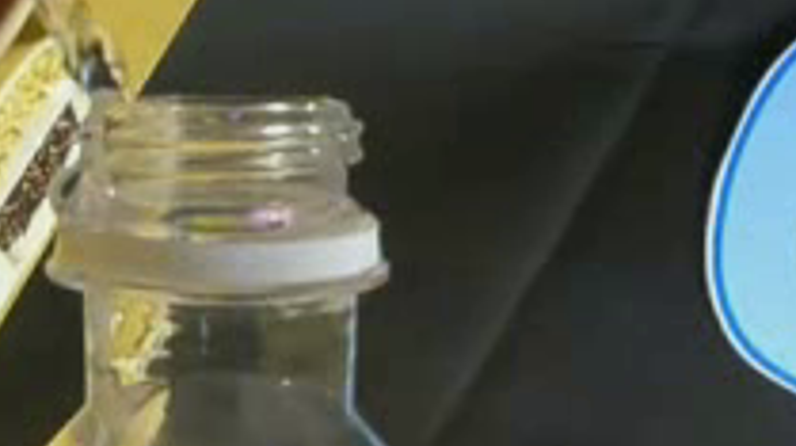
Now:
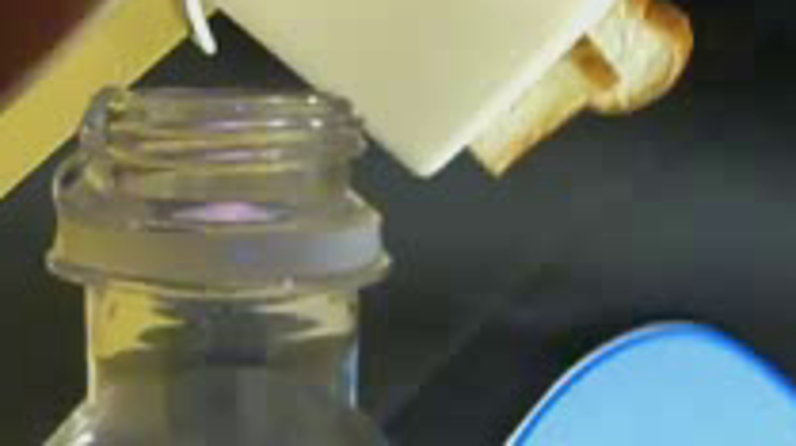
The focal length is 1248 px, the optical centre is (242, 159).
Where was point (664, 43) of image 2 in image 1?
out of view
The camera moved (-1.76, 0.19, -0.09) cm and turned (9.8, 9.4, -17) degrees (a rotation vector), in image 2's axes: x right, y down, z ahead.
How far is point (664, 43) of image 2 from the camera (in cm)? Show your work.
In image 1: out of view, so can't triangulate
Depth ≈ 52.7 cm
